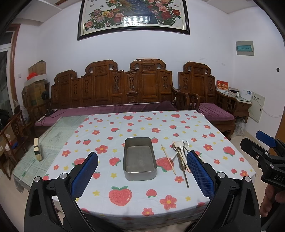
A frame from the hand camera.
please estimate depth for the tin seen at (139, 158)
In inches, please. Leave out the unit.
18
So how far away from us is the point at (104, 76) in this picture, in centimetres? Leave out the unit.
146
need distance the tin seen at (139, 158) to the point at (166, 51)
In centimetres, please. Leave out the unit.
156
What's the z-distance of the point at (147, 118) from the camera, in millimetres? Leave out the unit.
837
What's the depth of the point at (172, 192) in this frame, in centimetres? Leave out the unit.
31
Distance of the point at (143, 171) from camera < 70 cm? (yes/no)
yes
